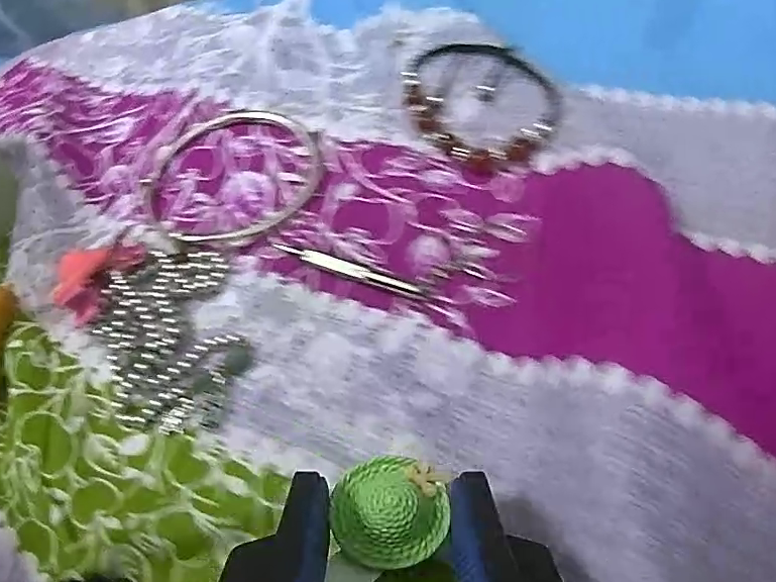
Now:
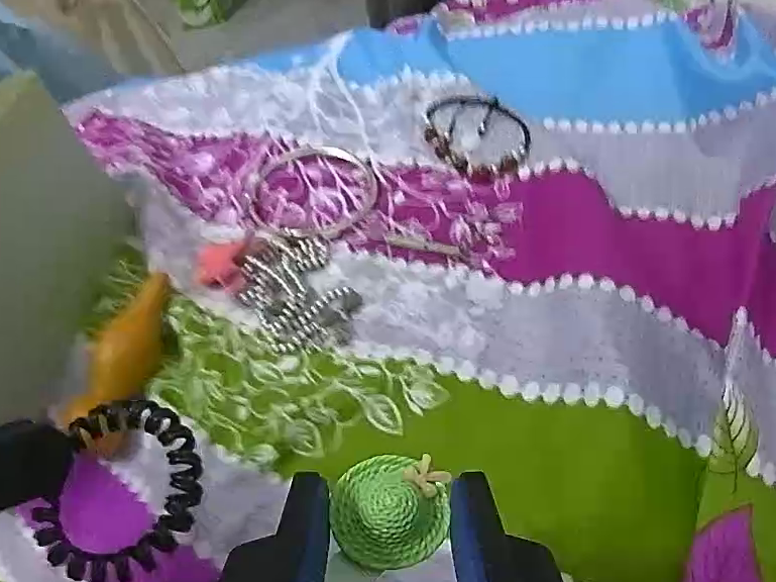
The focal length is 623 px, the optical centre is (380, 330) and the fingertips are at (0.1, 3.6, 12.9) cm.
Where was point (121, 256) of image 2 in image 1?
out of view
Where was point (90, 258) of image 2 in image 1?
out of view
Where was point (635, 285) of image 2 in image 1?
[701, 393]
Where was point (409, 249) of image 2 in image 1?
[341, 277]
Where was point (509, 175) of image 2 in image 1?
[521, 166]
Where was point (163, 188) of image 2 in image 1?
[53, 163]
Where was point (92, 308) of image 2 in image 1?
out of view
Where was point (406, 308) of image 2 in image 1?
[314, 379]
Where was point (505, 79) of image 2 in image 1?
[535, 24]
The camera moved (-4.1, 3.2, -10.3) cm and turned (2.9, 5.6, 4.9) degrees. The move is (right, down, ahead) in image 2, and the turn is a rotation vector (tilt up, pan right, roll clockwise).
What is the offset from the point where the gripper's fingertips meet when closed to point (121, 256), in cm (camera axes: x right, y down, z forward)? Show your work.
Match in image 1: out of view, so can't triangulate
Depth ≈ 30.6 cm
Right of the camera ≈ -13.7 cm
Down from the camera ≈ -3.9 cm
From the fingertips = (right, down, depth) − fingertips = (-13.7, -3.9, 30.6) − (0.1, 3.6, 12.9) = (-13.8, -7.5, 17.7) cm
Would the fingertips close on that exact spot? no
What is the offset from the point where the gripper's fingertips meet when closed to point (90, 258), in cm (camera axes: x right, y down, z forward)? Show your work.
Match in image 1: out of view, so can't triangulate
Depth ≈ 29.1 cm
Right of the camera ≈ -14.8 cm
Down from the camera ≈ -3.7 cm
From the fingertips = (right, down, depth) − fingertips = (-14.8, -3.7, 29.1) − (0.1, 3.6, 12.9) = (-14.9, -7.3, 16.2) cm
Would the fingertips close on that exact spot? no
